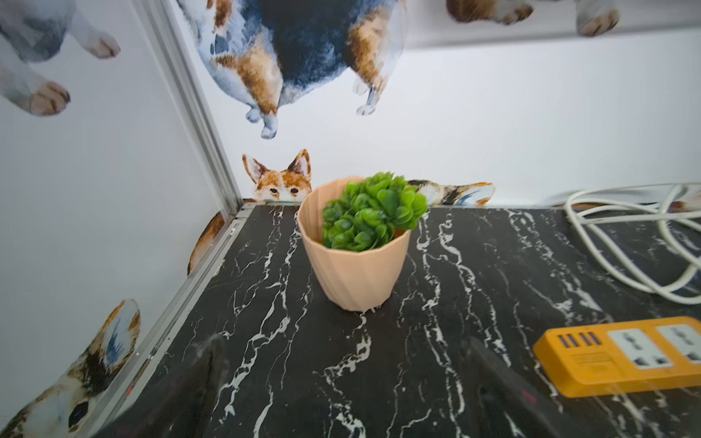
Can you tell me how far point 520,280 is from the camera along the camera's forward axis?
1.105 ft

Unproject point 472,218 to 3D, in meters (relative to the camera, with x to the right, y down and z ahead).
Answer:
(0.230, 0.008, 0.436)

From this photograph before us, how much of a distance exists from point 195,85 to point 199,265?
294mm

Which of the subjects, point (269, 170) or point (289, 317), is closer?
point (289, 317)

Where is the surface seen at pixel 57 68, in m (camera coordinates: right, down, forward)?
(-0.322, -0.153, 0.275)

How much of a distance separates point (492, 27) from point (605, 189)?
34.0cm

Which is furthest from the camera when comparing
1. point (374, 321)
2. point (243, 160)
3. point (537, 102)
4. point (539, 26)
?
point (243, 160)

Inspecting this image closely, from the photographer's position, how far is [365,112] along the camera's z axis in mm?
417

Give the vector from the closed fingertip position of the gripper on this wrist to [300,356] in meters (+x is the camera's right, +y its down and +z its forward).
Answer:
(-0.050, 0.105, 0.189)

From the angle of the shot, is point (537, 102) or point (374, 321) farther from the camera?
point (537, 102)

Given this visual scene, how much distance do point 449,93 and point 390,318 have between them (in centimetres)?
33.0

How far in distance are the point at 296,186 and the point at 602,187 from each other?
1.867 ft

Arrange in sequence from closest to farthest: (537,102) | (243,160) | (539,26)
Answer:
1. (539,26)
2. (537,102)
3. (243,160)

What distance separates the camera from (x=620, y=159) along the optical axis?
0.411 m

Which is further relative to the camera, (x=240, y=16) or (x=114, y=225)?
(x=240, y=16)

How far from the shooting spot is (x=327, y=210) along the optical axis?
0.968ft

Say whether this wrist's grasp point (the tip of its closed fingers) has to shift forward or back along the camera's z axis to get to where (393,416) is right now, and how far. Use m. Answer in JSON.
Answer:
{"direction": "forward", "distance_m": 0.141}

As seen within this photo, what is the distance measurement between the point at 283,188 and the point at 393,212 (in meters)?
0.328

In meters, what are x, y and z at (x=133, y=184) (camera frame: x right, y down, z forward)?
(-0.309, -0.040, 0.362)

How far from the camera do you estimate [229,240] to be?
0.452 meters

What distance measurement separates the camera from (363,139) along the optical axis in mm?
444

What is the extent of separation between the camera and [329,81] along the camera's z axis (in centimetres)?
39.7

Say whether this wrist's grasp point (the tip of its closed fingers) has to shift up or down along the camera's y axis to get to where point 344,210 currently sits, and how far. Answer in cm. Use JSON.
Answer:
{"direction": "up", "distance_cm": 5.3}

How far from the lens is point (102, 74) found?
31.8 centimetres

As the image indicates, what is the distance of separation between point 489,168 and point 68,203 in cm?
61.3

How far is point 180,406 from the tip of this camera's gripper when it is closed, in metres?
0.053

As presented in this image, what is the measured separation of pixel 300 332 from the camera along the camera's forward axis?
1.003 feet
